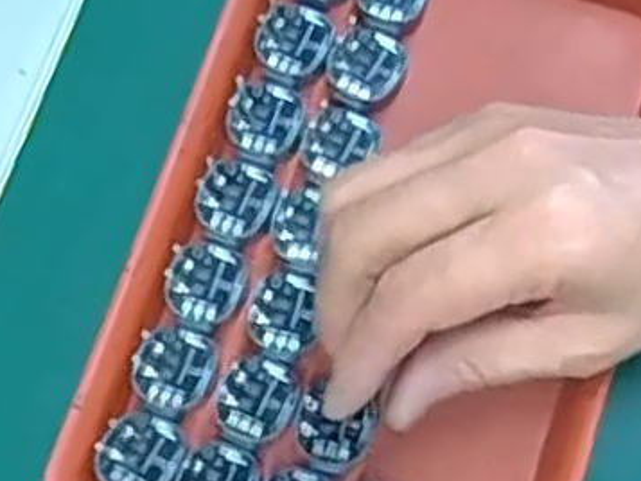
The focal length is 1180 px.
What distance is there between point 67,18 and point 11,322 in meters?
0.165

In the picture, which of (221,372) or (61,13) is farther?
(61,13)

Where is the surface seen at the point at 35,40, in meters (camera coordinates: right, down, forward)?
(-0.099, -0.070, 0.420)

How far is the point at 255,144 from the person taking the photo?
39.9cm

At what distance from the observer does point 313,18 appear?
0.408m

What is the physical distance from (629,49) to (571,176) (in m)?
0.128

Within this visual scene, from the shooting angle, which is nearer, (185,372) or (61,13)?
(185,372)

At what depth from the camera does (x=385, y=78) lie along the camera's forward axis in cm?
40.1

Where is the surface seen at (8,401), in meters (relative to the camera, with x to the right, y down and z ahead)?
(-0.136, 0.070, 0.524)

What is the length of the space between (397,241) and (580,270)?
0.049 meters

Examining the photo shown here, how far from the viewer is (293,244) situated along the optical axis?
388mm

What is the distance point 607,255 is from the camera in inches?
11.45

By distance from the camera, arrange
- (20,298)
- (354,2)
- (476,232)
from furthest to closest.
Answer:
1. (20,298)
2. (354,2)
3. (476,232)

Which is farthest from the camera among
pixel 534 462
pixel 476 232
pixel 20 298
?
pixel 20 298

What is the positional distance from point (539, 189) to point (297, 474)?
0.433 ft

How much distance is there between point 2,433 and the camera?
522mm

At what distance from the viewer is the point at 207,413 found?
1.236ft

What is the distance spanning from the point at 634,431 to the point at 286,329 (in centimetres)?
13.5

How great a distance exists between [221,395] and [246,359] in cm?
1.4

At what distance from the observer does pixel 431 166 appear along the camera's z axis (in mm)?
317

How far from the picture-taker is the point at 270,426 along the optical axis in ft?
1.230

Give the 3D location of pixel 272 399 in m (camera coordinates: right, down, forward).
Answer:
(-0.015, 0.051, 0.377)

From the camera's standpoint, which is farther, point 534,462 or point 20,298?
point 20,298
